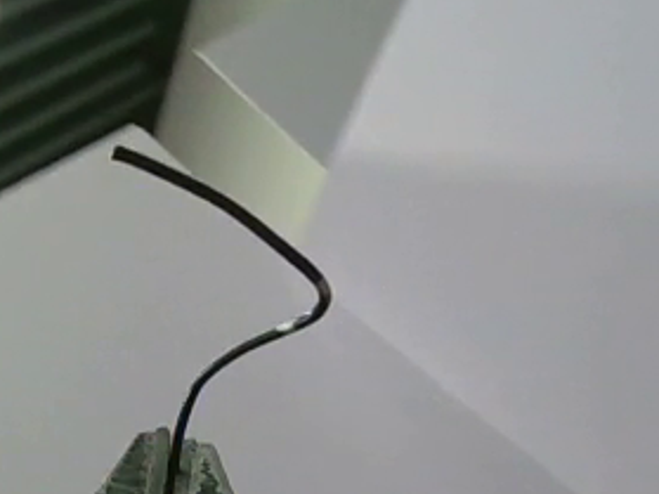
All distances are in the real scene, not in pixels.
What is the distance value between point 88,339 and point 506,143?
46.6cm

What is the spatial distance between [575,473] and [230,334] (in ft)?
1.39

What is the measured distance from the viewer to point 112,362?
0.94 meters

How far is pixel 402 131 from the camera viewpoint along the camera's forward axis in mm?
981

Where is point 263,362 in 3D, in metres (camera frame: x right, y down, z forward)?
(-0.077, 0.133, 1.046)

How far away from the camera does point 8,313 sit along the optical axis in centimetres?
93.2

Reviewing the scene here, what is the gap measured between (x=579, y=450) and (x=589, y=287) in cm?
21.5

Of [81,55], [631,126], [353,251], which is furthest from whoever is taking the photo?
[81,55]

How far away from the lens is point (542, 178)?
918 mm

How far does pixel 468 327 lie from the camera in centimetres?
105.5

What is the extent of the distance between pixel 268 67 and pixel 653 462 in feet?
2.23

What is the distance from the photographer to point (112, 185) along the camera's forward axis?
111.4 centimetres

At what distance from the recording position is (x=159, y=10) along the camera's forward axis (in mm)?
2897

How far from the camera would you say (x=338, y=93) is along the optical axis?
1.24 m

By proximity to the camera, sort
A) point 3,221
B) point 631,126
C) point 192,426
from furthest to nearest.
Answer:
point 3,221
point 192,426
point 631,126

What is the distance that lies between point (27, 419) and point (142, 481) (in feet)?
2.62

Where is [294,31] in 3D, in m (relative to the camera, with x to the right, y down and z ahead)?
(-0.053, -0.300, 1.318)

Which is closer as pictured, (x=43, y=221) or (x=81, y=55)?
(x=43, y=221)

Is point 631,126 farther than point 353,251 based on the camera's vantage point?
No

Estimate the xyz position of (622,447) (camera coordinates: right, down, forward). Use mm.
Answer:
(312, 217, 1015)

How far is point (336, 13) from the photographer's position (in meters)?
1.38

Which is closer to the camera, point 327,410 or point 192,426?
point 192,426

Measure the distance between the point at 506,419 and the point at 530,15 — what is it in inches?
18.46
